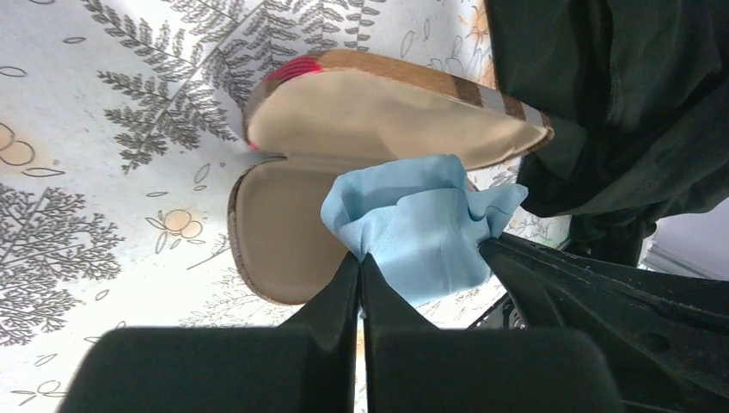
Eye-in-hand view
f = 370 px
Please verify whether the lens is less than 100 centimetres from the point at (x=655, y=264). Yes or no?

yes

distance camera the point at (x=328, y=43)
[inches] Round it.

6

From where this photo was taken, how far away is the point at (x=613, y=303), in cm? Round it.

14

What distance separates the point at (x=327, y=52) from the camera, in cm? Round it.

12

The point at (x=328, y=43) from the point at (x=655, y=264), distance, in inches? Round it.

32

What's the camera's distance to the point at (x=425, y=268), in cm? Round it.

16

